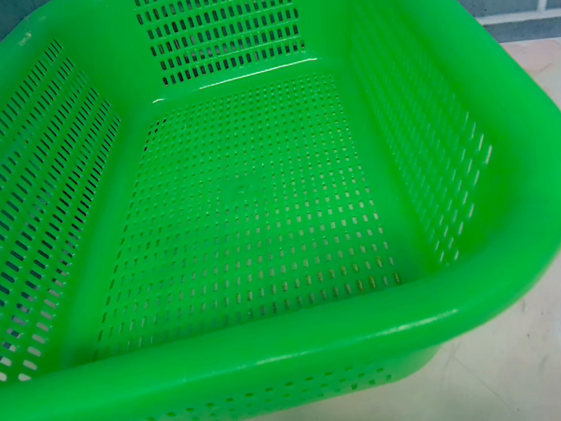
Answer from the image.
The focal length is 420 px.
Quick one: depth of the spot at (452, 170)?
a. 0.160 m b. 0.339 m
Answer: a
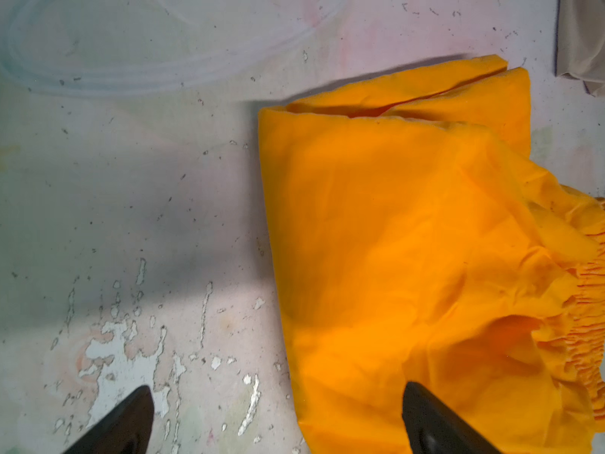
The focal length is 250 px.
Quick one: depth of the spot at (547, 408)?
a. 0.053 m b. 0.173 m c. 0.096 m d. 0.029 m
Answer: b
